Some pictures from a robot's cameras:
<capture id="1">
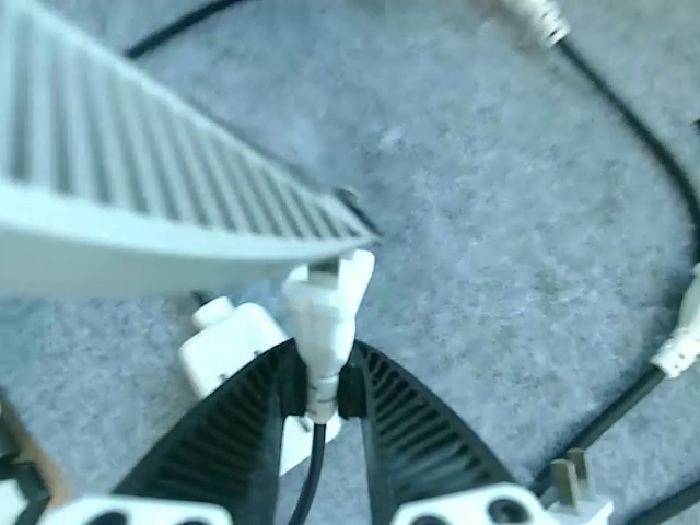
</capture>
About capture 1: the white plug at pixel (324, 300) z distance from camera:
100 mm.
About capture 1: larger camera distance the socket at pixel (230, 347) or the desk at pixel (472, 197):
The desk.
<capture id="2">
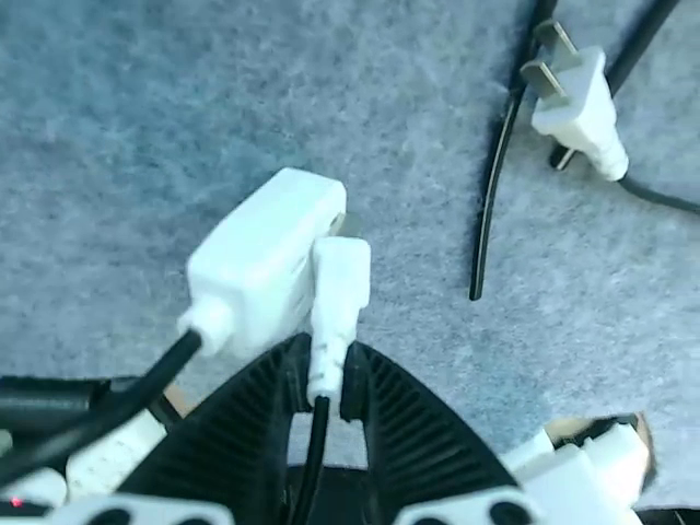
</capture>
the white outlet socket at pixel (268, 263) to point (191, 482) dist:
49 mm.
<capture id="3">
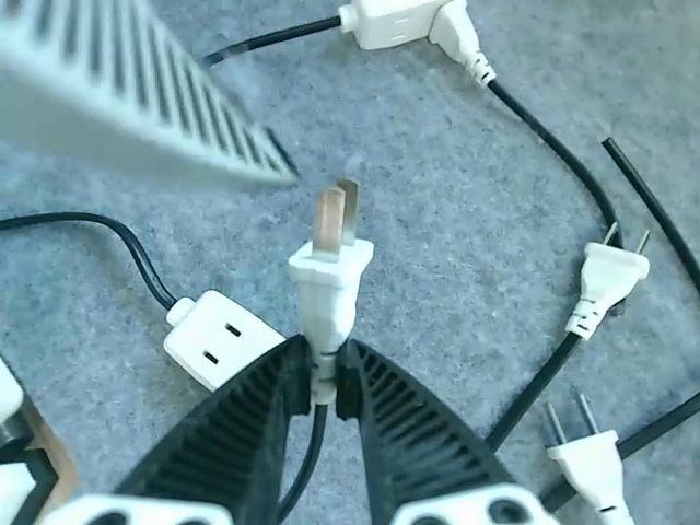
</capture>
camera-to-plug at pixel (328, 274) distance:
104 mm.
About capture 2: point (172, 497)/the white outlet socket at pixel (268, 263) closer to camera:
Point (172, 497).
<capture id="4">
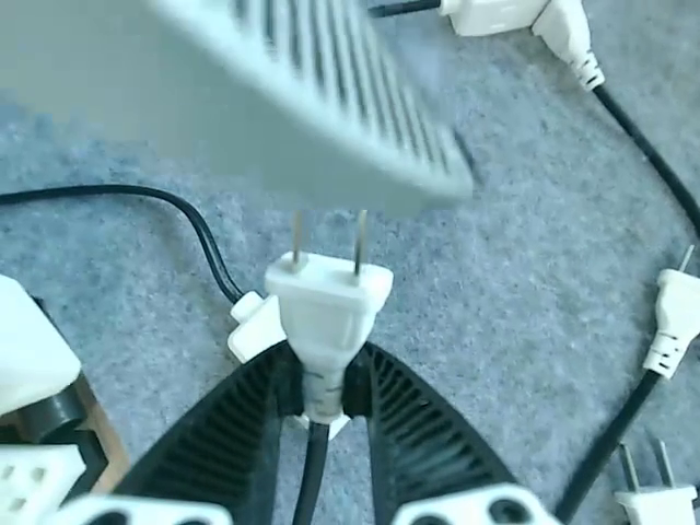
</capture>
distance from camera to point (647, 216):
202 mm.
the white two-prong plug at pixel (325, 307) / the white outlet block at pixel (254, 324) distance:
71 mm.
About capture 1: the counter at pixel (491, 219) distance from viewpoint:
178 mm.
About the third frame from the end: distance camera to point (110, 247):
143 mm.
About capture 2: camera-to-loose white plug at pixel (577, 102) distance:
119 mm.
